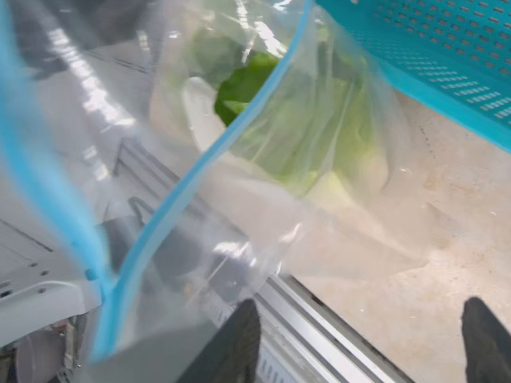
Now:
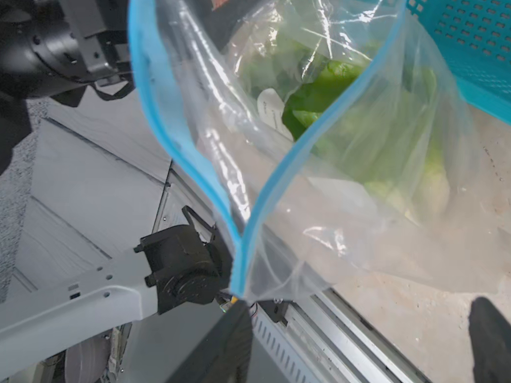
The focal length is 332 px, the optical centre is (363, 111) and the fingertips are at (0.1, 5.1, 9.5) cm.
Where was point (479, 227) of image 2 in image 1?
[415, 203]
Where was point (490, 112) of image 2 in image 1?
[415, 97]
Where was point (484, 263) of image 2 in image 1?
[419, 237]
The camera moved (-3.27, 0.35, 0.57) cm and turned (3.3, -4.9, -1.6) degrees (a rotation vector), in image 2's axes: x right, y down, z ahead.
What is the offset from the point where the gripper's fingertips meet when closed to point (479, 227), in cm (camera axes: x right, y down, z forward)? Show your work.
Same point in image 1: (415, 203)
Lens distortion: small
Corrected for the turn = (415, 203) rotated by (-3.3, 4.9, 1.6) degrees = (443, 228)
Shift in x = 443 - 479 = -36 px
Pixels from centre = 443 - 363 = 80 px
Depth = (focal length * move right - pixels from centre * move ahead) / shift = (332 * (-3.27) - 80 * 0.57) / (-36) = (-1085.64 - 45.6) / (-36) = -1131.24 / (-36) = 31.4 cm
Right of the camera ~ 11.0 cm
Down from the camera ~ 10.2 cm
From the fingertips = (right, down, depth) - fingertips = (11.0, 10.2, 31.4) - (0.1, 5.1, 9.5) = (10.9, 5.1, 21.9) cm
Between the fingers? no
